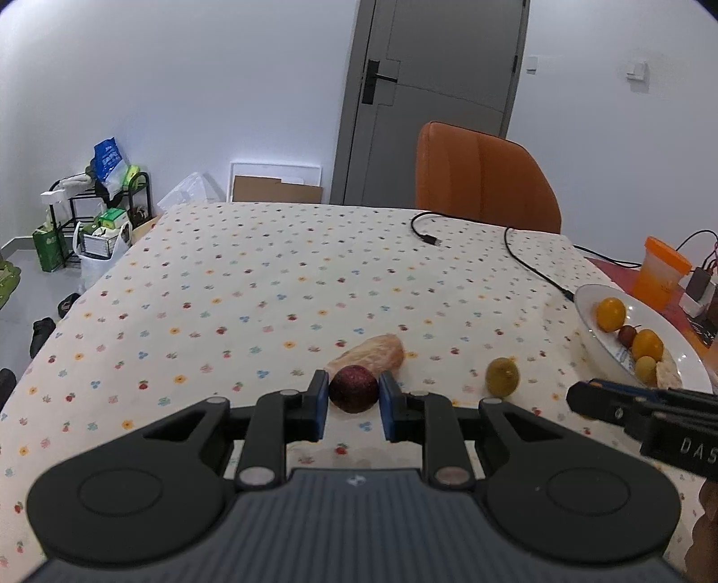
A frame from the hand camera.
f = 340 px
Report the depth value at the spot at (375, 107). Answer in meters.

1.427

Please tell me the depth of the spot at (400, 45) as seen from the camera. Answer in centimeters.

125.0

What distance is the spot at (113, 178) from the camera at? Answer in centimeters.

124.5

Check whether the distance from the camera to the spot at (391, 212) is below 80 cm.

yes

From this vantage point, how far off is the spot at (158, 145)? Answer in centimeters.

137.1

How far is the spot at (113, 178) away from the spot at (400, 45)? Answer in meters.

1.537

